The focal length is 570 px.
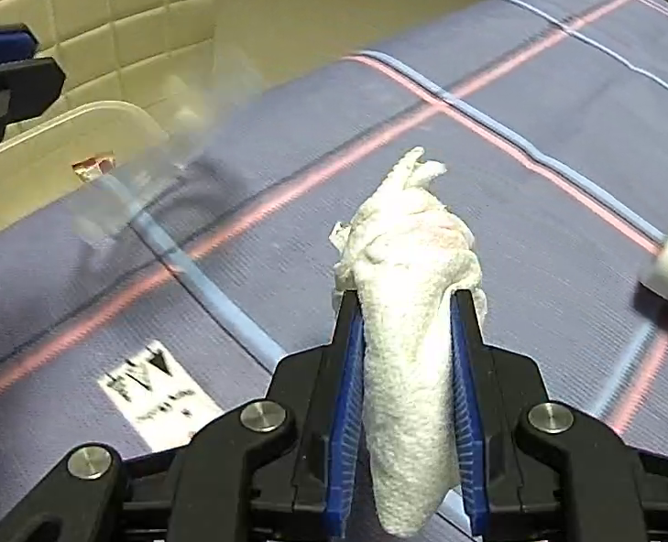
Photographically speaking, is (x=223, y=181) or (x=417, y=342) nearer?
(x=417, y=342)

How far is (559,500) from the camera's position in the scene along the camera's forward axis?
2.64 inches

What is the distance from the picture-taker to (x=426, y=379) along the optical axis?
0.10m

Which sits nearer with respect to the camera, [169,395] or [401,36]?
[169,395]

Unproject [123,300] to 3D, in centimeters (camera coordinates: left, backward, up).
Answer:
(7.7, -19.6, -1.3)

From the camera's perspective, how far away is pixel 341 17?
1782mm

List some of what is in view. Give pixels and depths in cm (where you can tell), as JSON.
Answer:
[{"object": "plaid tablecloth", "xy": [593, 103], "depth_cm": 31.1}, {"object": "clear plastic bin", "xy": [61, 149]}, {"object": "paper label", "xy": [158, 392], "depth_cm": 17.8}, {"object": "crumpled white paper towel", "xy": [410, 323], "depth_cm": 10.6}]

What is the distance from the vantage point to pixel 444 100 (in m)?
0.29

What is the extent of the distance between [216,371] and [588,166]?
213 millimetres

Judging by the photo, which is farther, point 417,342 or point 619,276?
point 619,276

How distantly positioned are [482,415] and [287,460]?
29mm

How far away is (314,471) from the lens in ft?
0.25

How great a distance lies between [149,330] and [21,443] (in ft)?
0.20

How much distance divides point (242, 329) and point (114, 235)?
0.07 m

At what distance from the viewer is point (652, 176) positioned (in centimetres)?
27.7

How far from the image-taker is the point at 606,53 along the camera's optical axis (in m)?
0.36

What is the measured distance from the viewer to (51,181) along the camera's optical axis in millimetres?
478

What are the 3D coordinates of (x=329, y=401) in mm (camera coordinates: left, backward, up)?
(1, -88, -21)
